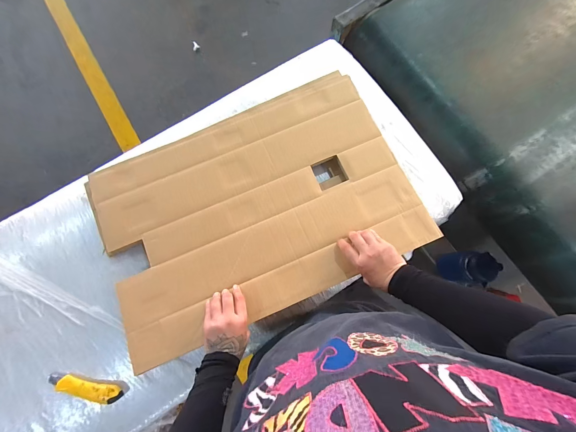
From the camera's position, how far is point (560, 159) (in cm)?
72.8

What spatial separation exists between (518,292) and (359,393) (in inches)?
64.71

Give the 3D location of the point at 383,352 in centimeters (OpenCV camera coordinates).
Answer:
(9.3, 13.2, 25.3)

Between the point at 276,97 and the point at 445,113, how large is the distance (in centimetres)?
48.6

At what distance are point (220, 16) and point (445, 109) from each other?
149.3 centimetres

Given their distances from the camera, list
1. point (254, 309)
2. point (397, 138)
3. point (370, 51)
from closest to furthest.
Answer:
point (254, 309) < point (397, 138) < point (370, 51)

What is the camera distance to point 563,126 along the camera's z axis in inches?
29.07

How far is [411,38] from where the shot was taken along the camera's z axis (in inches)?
32.00

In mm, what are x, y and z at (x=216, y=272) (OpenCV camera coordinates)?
(-154, 122, 563)

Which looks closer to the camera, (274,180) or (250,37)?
(274,180)

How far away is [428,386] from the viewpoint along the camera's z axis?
0.190m

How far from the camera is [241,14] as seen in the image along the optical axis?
1568 mm

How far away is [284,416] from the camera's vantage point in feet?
0.689

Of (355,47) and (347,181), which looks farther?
(355,47)

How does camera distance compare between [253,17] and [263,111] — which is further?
[253,17]

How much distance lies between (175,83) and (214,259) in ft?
4.640

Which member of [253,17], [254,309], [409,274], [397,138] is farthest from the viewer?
[253,17]

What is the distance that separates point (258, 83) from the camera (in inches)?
28.67

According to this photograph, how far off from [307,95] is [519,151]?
61.2 cm

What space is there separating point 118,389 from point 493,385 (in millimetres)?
681

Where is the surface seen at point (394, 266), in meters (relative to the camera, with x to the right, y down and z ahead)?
(0.198, 0.094, 0.484)

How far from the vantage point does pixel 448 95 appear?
77.4 centimetres

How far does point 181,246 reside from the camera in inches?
22.83
